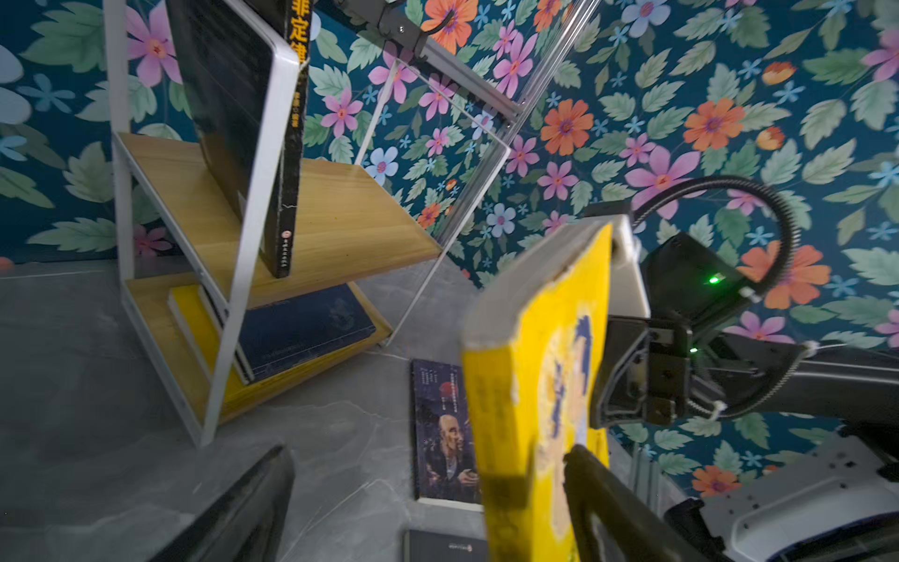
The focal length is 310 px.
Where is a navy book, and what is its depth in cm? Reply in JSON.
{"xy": [447, 483], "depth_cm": 42.0}
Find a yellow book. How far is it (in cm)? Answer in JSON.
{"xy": [538, 416], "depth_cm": 8.5}
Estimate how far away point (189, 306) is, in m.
0.359
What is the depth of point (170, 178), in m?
0.263
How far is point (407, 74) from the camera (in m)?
0.548
